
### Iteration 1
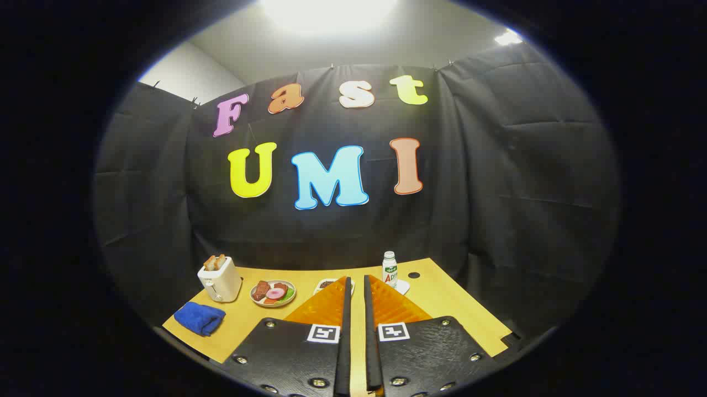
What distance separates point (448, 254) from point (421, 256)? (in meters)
Around 0.154m

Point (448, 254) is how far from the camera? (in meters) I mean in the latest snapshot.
Around 0.877m

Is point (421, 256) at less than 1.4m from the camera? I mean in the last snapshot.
Yes


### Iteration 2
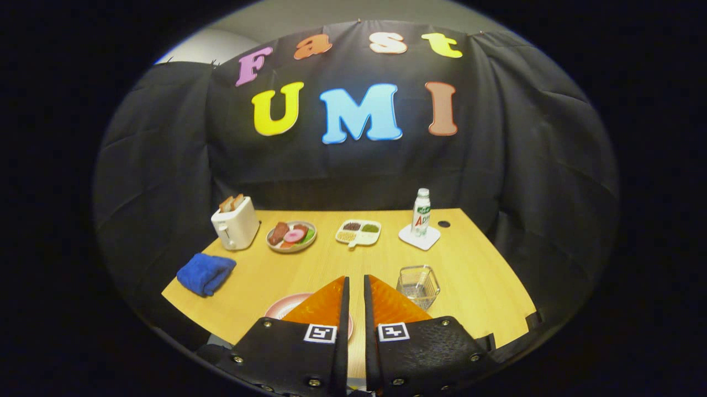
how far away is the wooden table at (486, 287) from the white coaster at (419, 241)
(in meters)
Around 0.300m


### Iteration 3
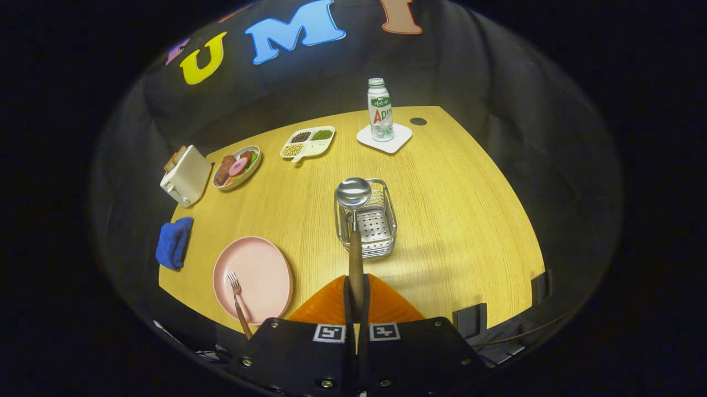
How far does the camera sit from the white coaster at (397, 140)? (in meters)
Around 0.450m

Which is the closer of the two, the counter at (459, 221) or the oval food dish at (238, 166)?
The counter

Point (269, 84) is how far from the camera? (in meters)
Around 0.479m

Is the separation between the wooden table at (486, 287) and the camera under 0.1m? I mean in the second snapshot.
No

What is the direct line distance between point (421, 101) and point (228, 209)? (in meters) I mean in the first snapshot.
Around 1.347m


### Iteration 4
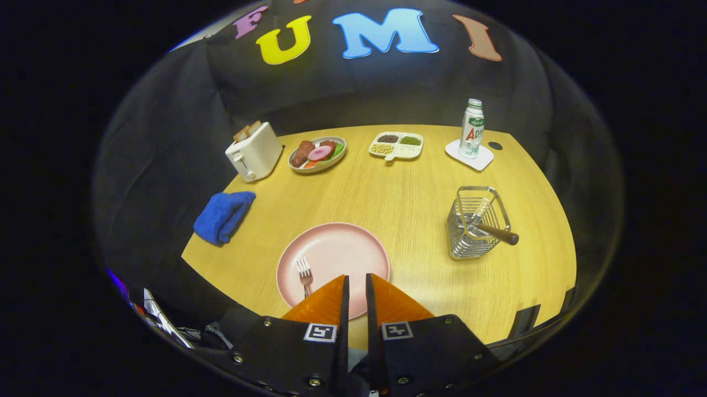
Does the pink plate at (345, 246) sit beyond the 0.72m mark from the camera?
No

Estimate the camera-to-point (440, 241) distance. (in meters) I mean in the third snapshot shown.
Around 0.282m

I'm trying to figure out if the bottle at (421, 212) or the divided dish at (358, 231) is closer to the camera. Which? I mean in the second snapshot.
The bottle

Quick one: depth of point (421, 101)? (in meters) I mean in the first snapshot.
Around 0.850m

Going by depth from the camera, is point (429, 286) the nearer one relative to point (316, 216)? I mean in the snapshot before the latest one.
Yes

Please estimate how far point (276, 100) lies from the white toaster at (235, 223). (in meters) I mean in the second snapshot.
Around 0.729m

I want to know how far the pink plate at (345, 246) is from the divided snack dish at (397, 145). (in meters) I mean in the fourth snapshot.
Around 0.398m

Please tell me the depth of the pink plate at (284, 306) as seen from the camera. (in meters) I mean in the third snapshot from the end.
Around 0.353m

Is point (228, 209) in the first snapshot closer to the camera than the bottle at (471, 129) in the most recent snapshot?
No

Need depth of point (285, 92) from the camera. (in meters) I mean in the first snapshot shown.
Around 0.842m

